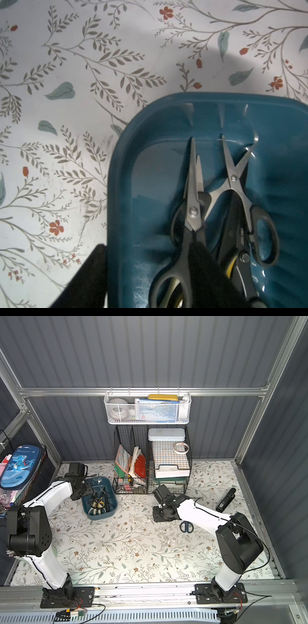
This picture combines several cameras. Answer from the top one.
If the end effector travels 1.3 centimeters straight along where it's pointed, does it stop short of the yellow-and-black handle @ x=230, y=263?
Yes
How big is the sideways gap from the hand to the yellow-and-black handle @ x=230, y=263, and which way, in cm? Tell me briefly.
Maybe 6.7 centimeters to the right.
